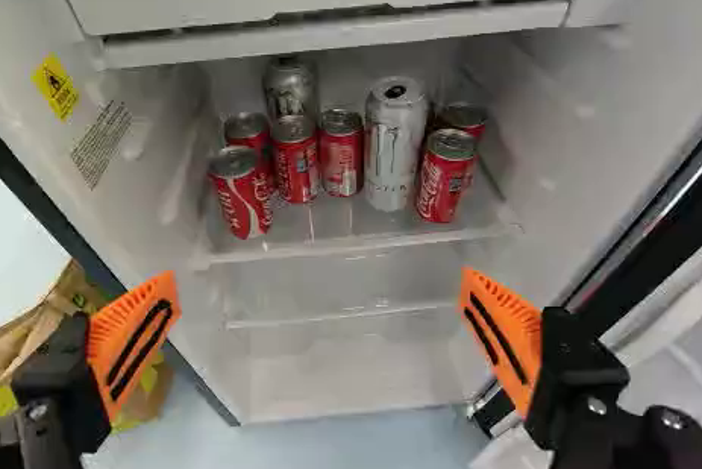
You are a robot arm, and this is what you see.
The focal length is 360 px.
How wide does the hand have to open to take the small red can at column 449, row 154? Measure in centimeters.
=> 5.2 cm
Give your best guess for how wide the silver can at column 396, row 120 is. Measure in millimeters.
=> 57 mm
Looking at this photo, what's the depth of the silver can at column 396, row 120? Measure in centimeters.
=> 36.0 cm
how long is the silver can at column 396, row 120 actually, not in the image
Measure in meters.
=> 0.156 m
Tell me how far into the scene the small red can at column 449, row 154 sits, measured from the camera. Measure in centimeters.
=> 37.5 cm
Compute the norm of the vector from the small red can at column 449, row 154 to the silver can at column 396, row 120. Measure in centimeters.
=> 6.8 cm
